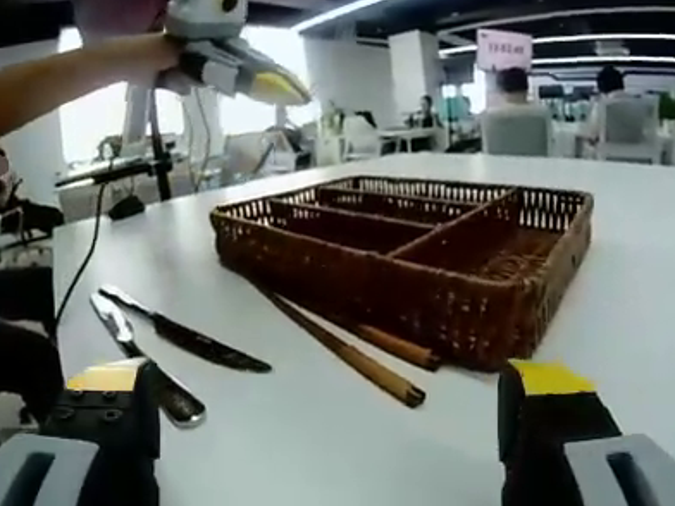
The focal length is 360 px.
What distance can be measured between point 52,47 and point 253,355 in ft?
16.315

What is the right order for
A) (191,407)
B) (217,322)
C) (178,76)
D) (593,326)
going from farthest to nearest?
1. (178,76)
2. (217,322)
3. (593,326)
4. (191,407)

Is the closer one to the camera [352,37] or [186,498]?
[186,498]

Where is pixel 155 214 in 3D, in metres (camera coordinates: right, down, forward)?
(-0.362, -0.070, 0.660)

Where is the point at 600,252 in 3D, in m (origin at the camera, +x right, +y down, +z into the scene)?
(0.260, 0.008, 0.293)

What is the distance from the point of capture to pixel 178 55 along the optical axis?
0.295 meters

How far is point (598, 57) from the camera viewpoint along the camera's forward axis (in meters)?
3.579

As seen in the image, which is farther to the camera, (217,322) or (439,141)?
(439,141)

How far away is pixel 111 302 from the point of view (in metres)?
0.291

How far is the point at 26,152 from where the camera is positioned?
9.763 feet

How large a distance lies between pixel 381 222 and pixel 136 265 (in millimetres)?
286

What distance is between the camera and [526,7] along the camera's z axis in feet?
11.948

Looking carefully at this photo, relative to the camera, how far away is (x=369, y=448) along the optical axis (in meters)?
0.143

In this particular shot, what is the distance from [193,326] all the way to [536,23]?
581.4cm

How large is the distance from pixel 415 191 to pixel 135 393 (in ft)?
1.448

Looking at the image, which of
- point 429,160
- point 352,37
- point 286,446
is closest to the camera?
point 286,446

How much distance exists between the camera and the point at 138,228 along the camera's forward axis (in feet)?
1.841

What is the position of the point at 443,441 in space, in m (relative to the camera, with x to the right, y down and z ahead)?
(0.047, 0.084, 0.140)

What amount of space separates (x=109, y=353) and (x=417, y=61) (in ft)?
20.615

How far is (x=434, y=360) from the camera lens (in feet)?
0.620

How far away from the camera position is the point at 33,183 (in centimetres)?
309.6

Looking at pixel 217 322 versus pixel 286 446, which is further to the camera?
pixel 217 322

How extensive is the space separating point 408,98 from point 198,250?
6067mm
